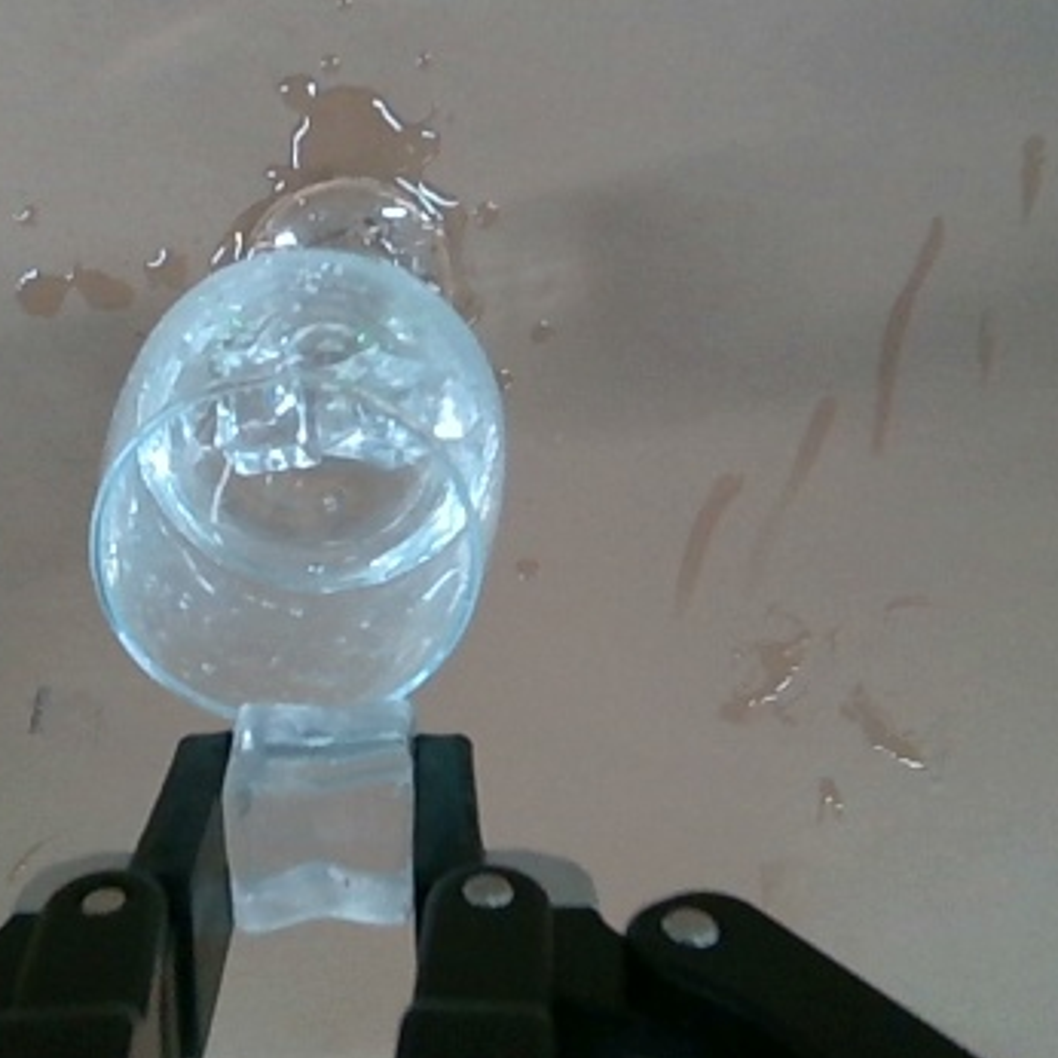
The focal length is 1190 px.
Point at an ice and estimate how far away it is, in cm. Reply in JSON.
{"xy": [322, 775], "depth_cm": 14.8}
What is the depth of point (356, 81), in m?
0.359
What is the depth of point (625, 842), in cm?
43.8
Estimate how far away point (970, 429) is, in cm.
38.8
